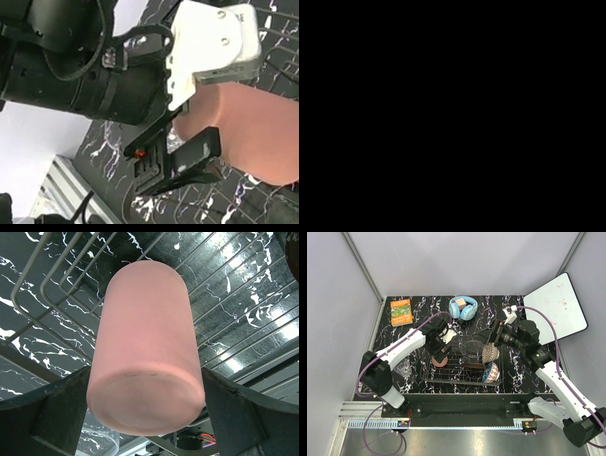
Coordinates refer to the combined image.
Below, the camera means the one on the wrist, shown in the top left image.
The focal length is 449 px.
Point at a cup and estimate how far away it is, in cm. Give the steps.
Location: (260, 135)
Opposite edges: (232, 167), (269, 92)
Apparent size = √((269 - 232)² + (167 - 92)²) = 84 px
Physical size ≈ 7.4 cm
Depth = focal length × physical size / apparent size = 449 × 7.4 / 84 = 39.6 cm
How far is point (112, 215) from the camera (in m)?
0.701
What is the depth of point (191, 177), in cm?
37.1
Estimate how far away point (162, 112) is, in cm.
31.7
